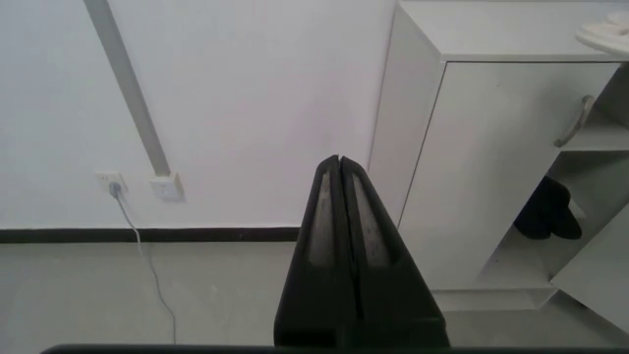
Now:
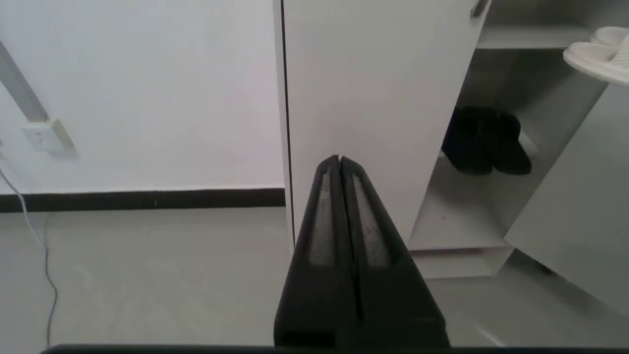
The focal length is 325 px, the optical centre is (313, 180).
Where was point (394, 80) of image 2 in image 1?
[496, 186]
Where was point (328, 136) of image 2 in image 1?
[438, 219]
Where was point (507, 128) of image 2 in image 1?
[560, 198]
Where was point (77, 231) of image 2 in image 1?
[178, 261]
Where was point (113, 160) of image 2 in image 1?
[215, 204]
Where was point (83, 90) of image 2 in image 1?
[206, 154]
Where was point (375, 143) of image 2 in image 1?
[470, 222]
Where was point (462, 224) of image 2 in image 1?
[513, 267]
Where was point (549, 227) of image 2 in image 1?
[592, 278]
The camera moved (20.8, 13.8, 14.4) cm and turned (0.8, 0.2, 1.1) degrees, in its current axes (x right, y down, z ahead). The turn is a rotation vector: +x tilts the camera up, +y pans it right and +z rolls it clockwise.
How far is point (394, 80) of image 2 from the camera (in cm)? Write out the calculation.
In image 1: (496, 186)
Lens distortion: small
With the camera's turn undone = (496, 186) rotated by (-0.8, -0.2, -1.1) degrees = (495, 187)
Shift in y = 187 − 80 = 107 px
Pixels from centre = 187 − 180 = 7 px
Depth = (focal length × move down − pixels from centre × move ahead) / shift = (325 × 13.8 − 7 × 14.4) / 107 = (4485 − 100.8) / 107 = 4384.2 / 107 = 41.0 cm
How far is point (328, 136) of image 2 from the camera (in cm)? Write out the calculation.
In image 1: (438, 219)
Lens distortion: small
With the camera's turn undone = (438, 219) rotated by (-0.8, -0.2, -1.1) degrees = (438, 221)
Shift in x = 438 − 328 = 110 px
Pixels from centre = 438 − 313 = 125 px
Depth = (focal length × move right − pixels from centre × move ahead) / shift = (325 × 20.8 − 125 × 14.4) / 110 = (6760 − 1800) / 110 = 4960 / 110 = 45.1 cm
